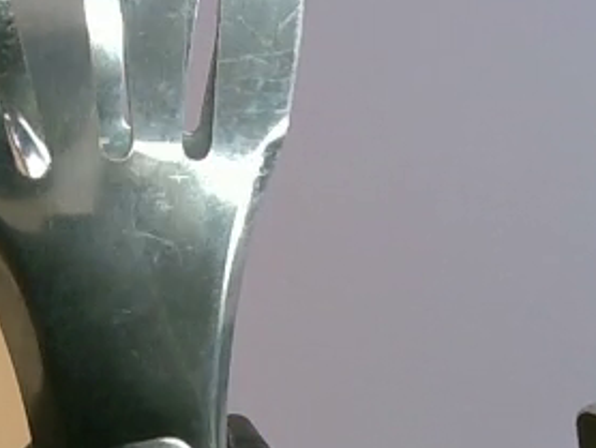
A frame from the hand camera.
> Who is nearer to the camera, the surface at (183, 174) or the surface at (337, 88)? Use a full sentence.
In this photo, of the surface at (183, 174) and the surface at (337, 88), the one closer to the camera is the surface at (183, 174).
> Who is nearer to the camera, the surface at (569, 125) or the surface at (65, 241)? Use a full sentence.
In this photo, of the surface at (569, 125) and the surface at (65, 241), the one closer to the camera is the surface at (65, 241).
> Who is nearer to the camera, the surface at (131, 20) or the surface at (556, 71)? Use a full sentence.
In this photo, of the surface at (131, 20) and the surface at (556, 71), the one closer to the camera is the surface at (131, 20).
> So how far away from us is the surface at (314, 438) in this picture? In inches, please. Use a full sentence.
The z-distance from the camera to the surface at (314, 438) is 26.6 inches.
